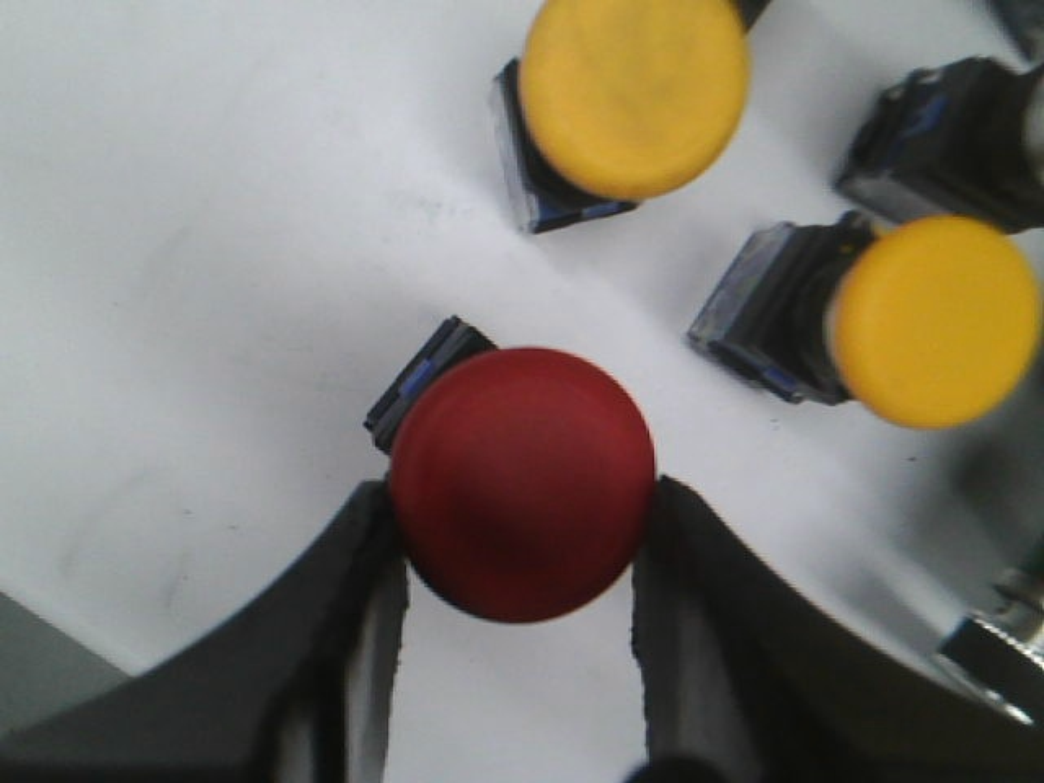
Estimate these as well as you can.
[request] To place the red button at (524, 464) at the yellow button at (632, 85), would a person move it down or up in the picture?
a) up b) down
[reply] a
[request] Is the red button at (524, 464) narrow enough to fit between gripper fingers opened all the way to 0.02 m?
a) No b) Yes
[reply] a
